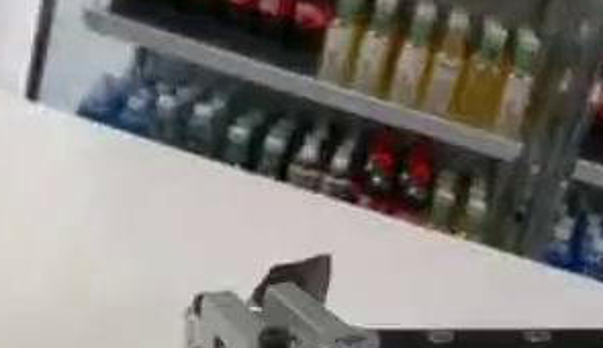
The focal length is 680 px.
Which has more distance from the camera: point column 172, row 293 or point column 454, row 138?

Point column 454, row 138

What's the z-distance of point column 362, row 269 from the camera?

0.53 metres

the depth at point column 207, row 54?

1.34 metres

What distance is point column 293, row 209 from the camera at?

0.60 metres

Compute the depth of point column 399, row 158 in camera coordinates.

1.43 metres

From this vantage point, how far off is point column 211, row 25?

1.38 metres

